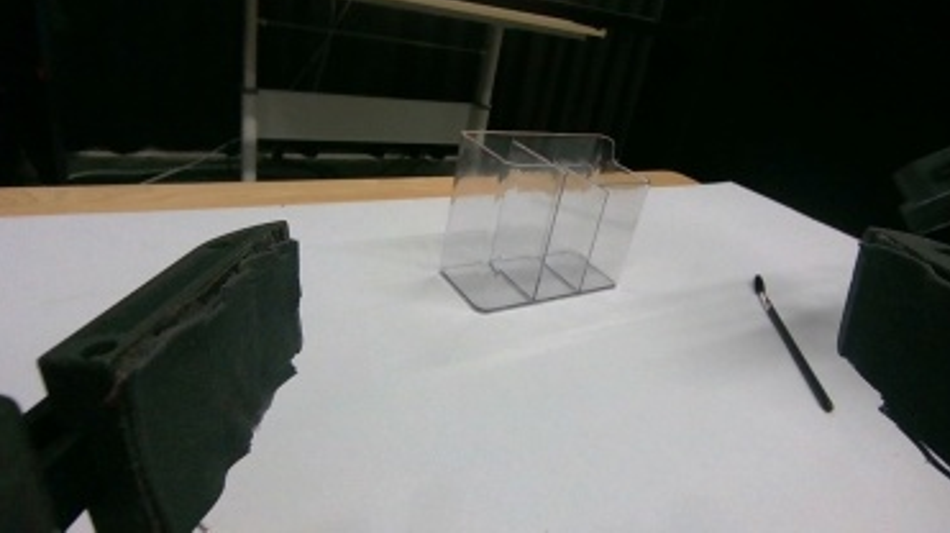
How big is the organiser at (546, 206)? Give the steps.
Real size ~ 13.5 cm
Opposite edges: (448, 219), (637, 226)
Size in pixels = sqrt((637 - 448)**2 + (226 - 219)**2) = 189 px
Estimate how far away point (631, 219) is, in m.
0.397
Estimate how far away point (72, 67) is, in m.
1.720
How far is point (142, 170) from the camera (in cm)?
185.8
